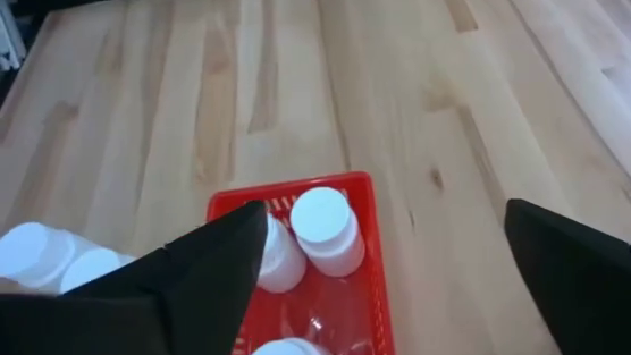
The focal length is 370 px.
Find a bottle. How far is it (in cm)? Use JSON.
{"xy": [324, 220], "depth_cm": 21.8}
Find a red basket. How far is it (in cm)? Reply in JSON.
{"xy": [331, 312], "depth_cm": 25.8}
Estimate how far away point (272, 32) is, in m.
0.43
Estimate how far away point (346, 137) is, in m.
0.34
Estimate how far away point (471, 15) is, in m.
0.41
